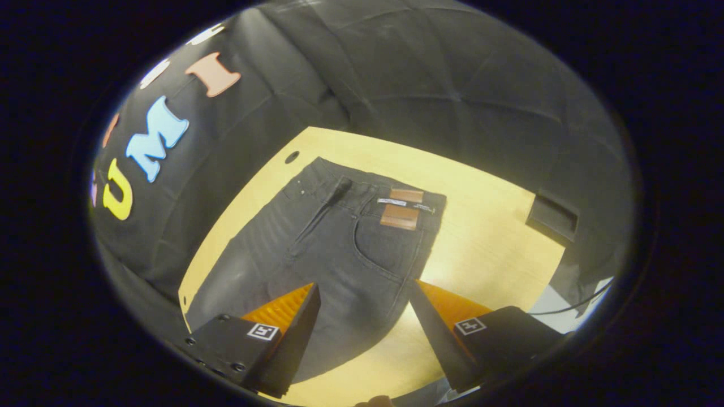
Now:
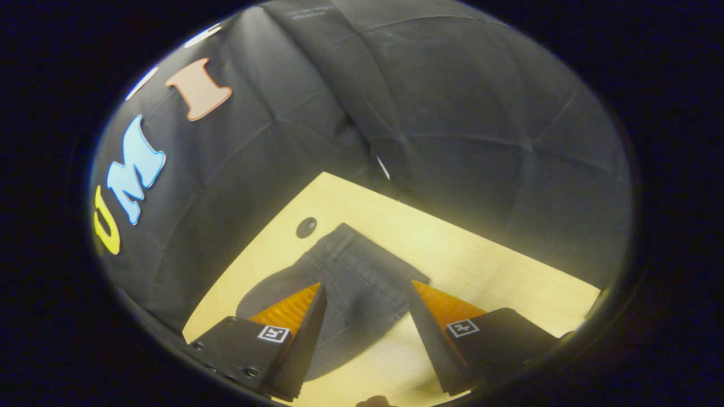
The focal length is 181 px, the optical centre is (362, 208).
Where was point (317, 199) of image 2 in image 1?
[303, 143]
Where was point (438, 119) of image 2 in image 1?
[388, 85]
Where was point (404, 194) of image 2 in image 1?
hidden
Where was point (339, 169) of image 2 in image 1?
[322, 125]
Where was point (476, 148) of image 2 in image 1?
[418, 103]
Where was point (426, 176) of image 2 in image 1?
[388, 129]
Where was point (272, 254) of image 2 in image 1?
[269, 178]
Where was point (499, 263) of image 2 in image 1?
[399, 155]
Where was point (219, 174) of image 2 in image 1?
[231, 134]
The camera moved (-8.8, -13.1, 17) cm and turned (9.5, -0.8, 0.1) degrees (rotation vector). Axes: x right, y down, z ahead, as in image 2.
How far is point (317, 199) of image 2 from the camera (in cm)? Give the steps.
Match in image 1: (303, 143)
Lens distortion: too large to triangulate
Estimated depth ≈ 41.0 cm
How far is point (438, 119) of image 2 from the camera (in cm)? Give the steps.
Match in image 1: (388, 85)
Lens distortion: too large to triangulate
Estimated depth ≈ 34.9 cm
